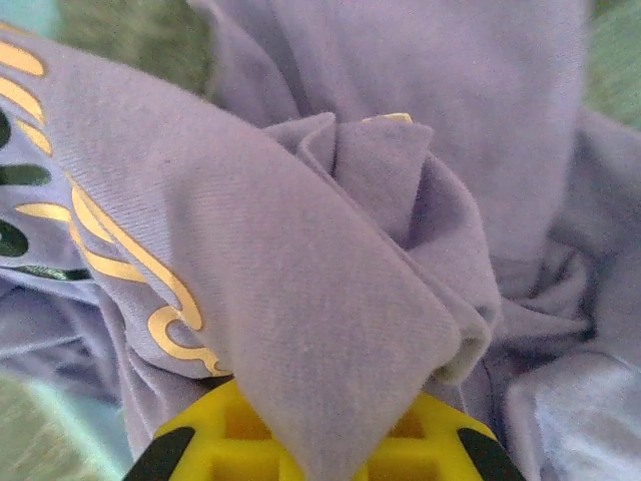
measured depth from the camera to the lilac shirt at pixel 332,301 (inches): 2.4
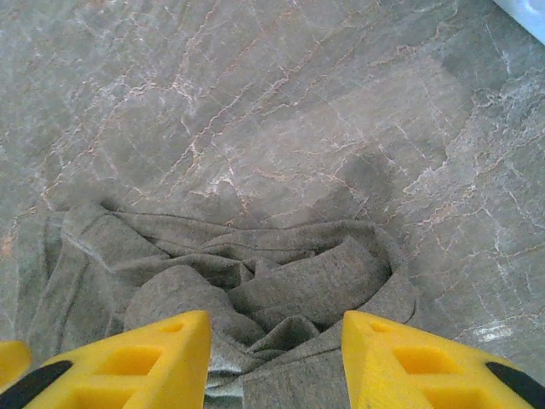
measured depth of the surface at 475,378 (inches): 2.3
